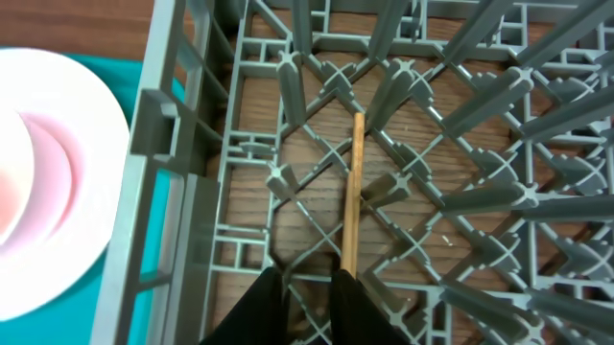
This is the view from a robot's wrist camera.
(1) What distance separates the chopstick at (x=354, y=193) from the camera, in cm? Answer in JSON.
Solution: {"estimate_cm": 18.8}
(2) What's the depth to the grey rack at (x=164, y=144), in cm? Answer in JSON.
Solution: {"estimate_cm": 14.8}
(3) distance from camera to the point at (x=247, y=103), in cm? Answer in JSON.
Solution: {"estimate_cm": 23.4}
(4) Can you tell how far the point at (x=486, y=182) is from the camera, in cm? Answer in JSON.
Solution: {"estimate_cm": 19.6}
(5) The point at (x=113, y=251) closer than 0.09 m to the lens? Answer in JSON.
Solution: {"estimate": false}
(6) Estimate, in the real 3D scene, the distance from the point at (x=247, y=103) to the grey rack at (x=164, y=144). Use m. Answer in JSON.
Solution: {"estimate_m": 0.097}
